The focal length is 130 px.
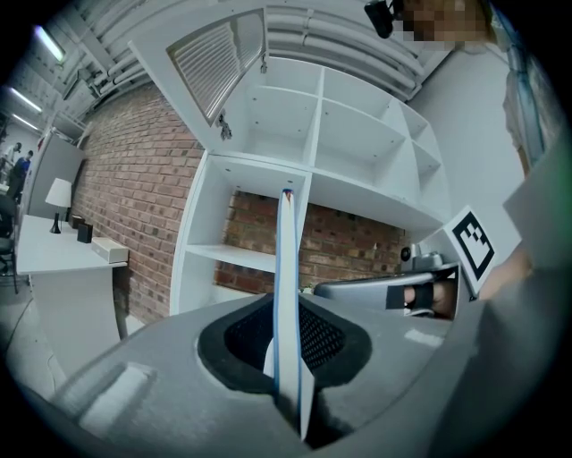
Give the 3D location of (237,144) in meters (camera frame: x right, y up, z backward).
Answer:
(-0.187, 0.334, -0.473)

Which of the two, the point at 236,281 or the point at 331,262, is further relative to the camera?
the point at 331,262

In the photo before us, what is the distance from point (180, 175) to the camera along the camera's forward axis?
60.2 centimetres

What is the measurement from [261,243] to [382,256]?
68.4 centimetres

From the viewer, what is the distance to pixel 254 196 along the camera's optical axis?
24.50 inches

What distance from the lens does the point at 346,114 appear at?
1.306 ft

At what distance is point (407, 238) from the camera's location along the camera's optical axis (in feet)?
2.295

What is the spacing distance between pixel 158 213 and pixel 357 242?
1.078m

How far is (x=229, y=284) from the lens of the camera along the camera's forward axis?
574mm

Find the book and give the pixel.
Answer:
[288, 296]

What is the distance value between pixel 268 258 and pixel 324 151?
0.575 meters

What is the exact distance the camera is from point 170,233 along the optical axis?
1.890ft

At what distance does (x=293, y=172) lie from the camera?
12.89 inches

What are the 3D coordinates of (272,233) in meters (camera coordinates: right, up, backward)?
(-0.056, -0.027, -0.620)

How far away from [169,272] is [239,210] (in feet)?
1.642

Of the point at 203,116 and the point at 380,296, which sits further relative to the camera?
the point at 203,116

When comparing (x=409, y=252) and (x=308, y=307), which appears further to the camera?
(x=409, y=252)

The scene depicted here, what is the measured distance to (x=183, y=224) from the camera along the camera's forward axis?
0.291 metres
